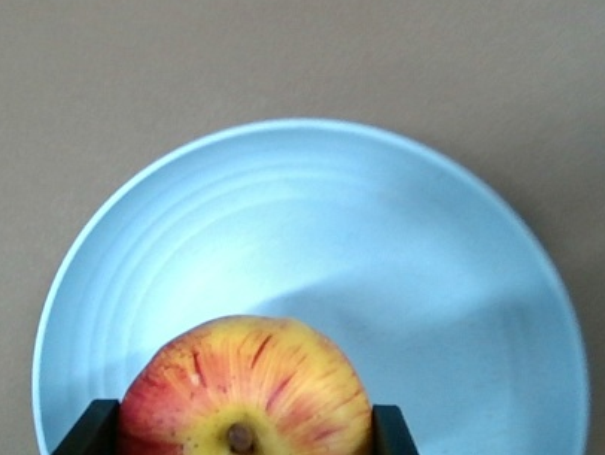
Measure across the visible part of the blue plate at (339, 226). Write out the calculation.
True span ≈ 18.4 cm
Edges: (58, 272), (580, 335)
Span in pixels = sqrt((580 - 58)^2 + (335 - 272)^2) = 526 px
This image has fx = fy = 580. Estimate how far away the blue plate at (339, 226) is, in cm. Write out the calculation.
Distance from the camera = focal length * true span / span in pixels = 580 * 18.4 / 526 = 20.3 cm
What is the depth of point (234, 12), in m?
0.227
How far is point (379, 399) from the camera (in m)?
0.222
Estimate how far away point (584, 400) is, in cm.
19.5
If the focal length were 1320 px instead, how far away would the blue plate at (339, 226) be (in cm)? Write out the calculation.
Distance from the camera = focal length * true span / span in pixels = 1320 * 18.4 / 526 = 46.2 cm
